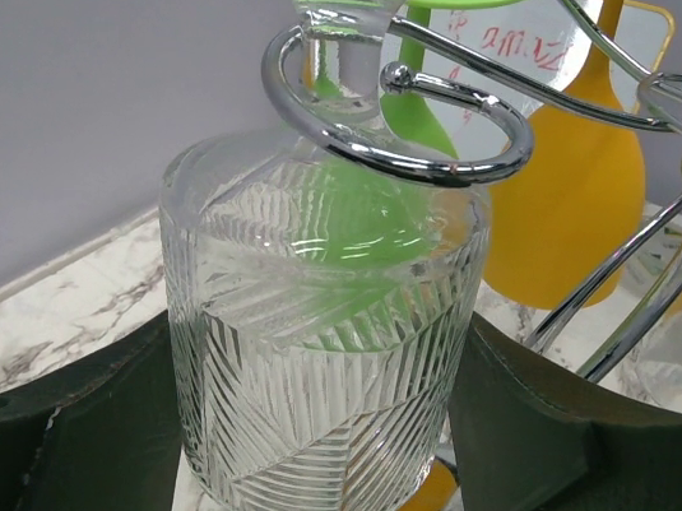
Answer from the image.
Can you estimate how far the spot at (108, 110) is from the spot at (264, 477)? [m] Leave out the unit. 0.458
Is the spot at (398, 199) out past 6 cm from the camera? Yes.
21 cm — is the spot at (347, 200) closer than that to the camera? Yes.
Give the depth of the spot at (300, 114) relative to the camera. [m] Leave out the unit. 0.094
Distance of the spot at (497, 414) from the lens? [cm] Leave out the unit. 9.3
